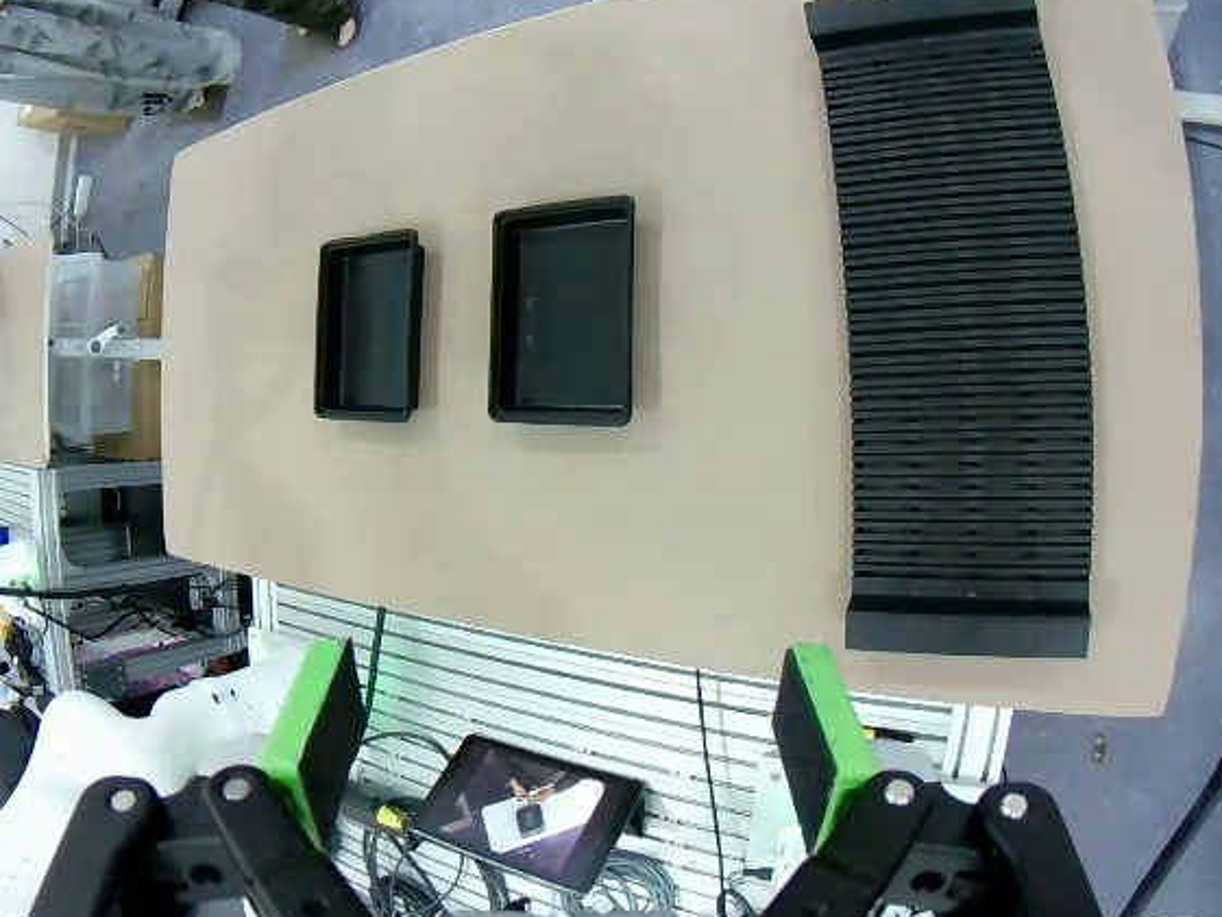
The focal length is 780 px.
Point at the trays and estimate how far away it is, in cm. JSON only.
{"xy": [369, 323], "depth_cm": 80.5}
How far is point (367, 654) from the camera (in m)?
1.020
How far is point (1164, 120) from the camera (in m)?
0.409
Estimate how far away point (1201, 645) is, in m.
1.033
